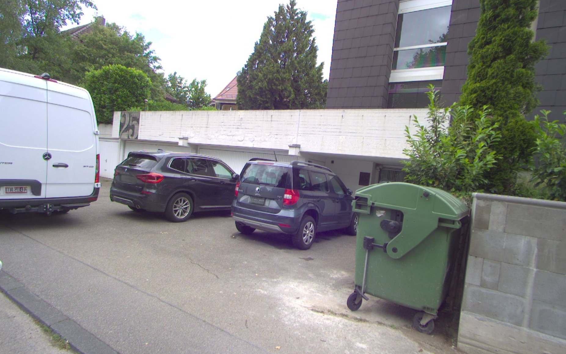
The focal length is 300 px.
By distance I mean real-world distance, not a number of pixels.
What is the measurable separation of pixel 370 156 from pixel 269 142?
11.8 feet

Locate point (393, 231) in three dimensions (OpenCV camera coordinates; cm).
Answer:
(110, 53, 299)

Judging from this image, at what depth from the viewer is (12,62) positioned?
52.2ft

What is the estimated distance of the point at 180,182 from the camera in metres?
7.14

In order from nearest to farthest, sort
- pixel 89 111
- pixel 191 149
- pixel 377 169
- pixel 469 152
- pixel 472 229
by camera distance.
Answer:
pixel 472 229
pixel 469 152
pixel 89 111
pixel 377 169
pixel 191 149

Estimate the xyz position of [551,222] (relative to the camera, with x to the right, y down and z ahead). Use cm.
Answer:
(221, 36, 247)

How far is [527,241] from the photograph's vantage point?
2545mm

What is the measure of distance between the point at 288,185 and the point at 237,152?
6.74 meters

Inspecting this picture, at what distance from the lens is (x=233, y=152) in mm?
12180

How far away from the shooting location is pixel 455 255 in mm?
3139

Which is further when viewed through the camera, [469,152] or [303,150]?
[303,150]

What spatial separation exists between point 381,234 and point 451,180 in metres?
1.67

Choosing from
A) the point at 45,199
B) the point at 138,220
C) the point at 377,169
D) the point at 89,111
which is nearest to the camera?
the point at 45,199

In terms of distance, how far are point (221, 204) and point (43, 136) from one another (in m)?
4.28

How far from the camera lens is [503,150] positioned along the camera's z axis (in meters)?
4.18

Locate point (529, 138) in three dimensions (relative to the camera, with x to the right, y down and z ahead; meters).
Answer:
(3.31, -0.49, 4.04)

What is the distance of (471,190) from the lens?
403cm

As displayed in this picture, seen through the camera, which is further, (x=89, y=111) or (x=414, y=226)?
(x=89, y=111)

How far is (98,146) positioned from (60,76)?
20.6m

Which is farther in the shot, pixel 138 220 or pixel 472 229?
pixel 138 220

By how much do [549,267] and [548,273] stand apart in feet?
0.14

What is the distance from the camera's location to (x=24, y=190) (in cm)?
510

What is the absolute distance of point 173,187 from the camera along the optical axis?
6.98m
